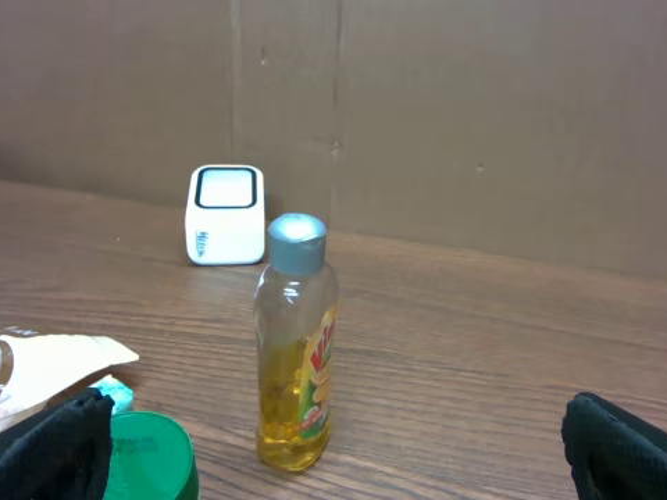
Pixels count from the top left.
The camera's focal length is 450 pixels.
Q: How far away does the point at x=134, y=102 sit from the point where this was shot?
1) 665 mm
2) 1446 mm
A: 1
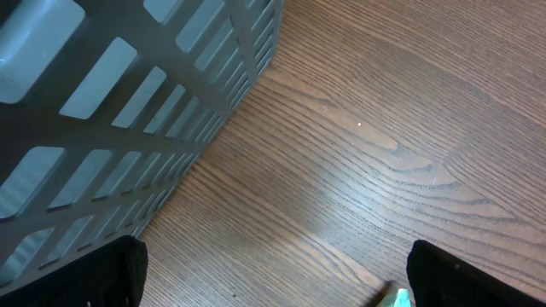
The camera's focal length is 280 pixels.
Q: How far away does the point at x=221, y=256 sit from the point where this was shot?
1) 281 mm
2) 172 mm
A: 1
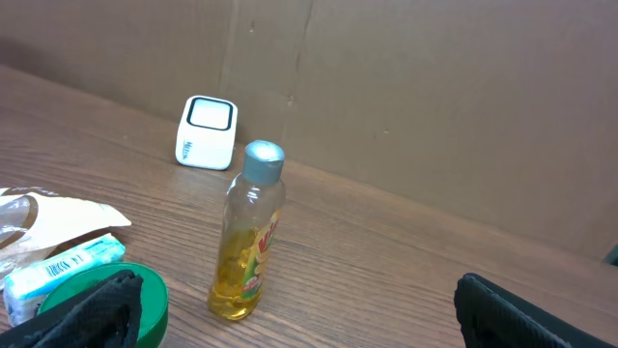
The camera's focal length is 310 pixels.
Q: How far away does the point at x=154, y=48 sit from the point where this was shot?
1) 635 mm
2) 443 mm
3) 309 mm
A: 1
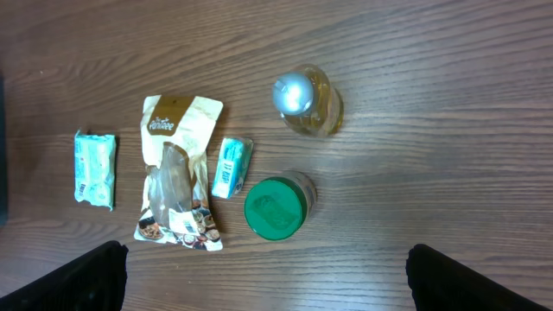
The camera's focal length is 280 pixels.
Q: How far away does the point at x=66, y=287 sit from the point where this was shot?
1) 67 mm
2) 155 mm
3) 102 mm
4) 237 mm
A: 1
